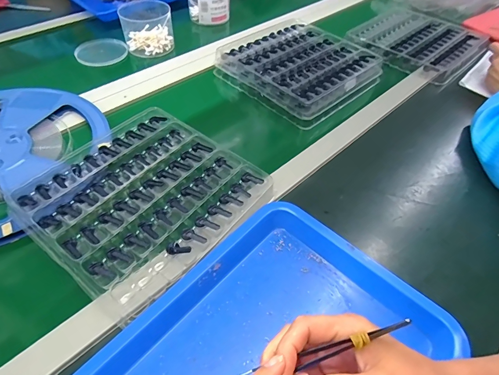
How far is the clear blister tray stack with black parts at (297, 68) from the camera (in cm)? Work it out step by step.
Edge pixels: (214, 74), (381, 59)
Physical size ≈ 34.6 cm
Apparent size = √((381 − 214)² + (74 − 59)²) = 168 px
Focal length ≈ 320 px
Distance = focal length × physical size / apparent size = 320 × 34.6 / 168 = 65.9 cm
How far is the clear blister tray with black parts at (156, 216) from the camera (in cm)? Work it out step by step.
Edge pixels: (61, 267), (209, 138)
Physical size ≈ 26.6 cm
Apparent size = √((209 − 61)² + (267 − 138)²) = 196 px
Distance = focal length × physical size / apparent size = 320 × 26.6 / 196 = 43.4 cm
